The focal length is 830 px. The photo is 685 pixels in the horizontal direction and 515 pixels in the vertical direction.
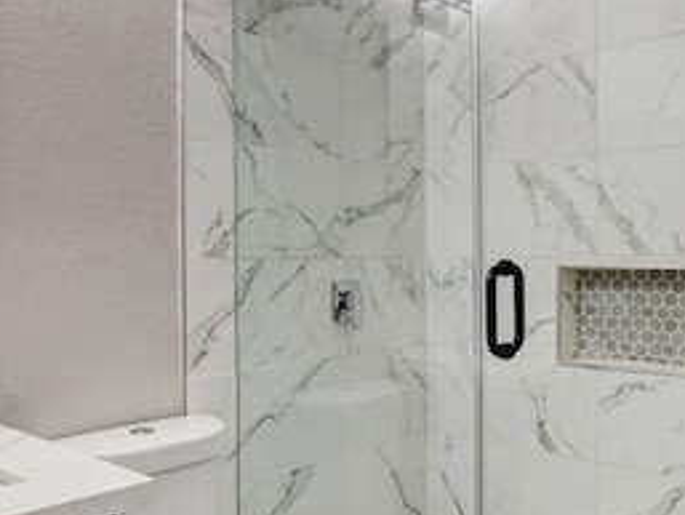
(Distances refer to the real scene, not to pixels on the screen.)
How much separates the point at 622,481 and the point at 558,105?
3.29 ft

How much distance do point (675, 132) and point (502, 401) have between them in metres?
0.84

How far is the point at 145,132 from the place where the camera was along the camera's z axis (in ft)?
6.21

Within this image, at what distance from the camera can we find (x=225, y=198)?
208 cm

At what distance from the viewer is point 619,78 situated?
218 cm

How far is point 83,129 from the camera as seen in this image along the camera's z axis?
5.81 ft

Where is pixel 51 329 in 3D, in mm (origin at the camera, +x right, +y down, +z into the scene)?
(-610, 151, 1708)

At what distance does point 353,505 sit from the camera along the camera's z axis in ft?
7.48

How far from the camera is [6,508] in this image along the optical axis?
1094 millimetres

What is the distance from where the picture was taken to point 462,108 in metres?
2.39

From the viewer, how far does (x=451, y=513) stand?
7.96 ft

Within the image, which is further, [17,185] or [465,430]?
[465,430]

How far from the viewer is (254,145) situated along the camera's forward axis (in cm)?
213

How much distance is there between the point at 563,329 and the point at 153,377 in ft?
3.66

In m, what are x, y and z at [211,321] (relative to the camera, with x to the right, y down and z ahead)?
(-0.33, 0.16, 2.04)

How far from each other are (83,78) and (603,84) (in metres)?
1.31

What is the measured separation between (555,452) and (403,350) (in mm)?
494

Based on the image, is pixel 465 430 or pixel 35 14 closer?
pixel 35 14

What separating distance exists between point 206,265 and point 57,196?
0.43 metres

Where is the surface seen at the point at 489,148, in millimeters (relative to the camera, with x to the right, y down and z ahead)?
(396, -298, 2304)
